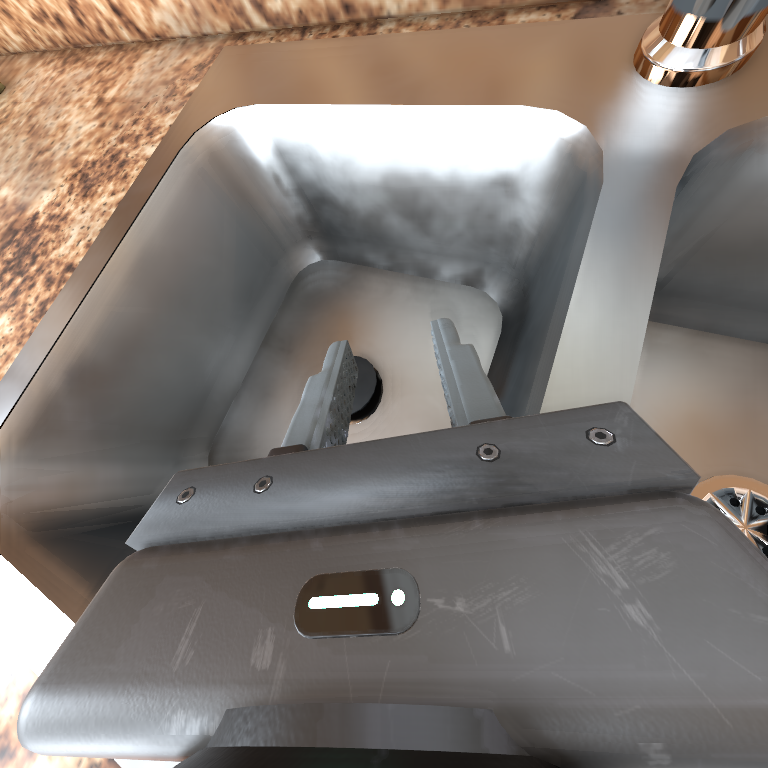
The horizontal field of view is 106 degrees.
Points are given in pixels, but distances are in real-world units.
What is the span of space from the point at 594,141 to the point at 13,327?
0.482 m

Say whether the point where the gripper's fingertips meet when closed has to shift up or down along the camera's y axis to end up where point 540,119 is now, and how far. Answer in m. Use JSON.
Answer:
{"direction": "up", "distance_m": 0.160}

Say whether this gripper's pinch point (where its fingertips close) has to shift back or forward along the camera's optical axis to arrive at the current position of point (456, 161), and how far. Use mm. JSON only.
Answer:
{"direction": "forward", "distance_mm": 89}

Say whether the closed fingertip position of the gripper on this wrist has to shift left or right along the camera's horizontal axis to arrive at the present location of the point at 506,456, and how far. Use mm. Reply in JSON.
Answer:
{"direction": "right", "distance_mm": 20}

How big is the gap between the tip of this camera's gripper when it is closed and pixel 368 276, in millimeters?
279

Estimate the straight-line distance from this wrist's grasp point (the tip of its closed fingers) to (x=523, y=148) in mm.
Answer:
194

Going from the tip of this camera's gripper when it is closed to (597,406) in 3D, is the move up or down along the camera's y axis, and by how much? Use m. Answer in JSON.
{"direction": "down", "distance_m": 0.024}

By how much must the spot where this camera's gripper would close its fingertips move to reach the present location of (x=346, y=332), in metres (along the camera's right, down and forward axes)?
(-0.054, -0.049, 0.233)

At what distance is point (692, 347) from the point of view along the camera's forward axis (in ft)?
0.945

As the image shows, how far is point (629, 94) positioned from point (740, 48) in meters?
0.048

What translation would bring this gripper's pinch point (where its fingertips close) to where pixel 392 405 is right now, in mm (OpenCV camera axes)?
(6, 45, 191)

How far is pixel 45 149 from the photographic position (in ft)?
1.133

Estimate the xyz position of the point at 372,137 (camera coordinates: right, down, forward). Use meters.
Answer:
(-0.010, -0.213, 0.249)

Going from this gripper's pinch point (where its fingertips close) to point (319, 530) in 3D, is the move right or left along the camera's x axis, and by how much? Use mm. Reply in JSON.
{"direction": "left", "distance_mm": 17}

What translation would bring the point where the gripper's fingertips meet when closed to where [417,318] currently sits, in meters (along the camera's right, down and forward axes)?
(0.038, -0.064, 0.215)

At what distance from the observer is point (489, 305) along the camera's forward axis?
13.61 inches

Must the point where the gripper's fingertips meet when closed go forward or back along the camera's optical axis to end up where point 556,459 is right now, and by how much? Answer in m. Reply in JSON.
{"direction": "back", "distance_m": 0.098}

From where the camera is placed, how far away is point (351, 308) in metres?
0.393

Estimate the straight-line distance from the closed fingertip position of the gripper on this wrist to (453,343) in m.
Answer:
0.041

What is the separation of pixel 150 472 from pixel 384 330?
31.2 cm
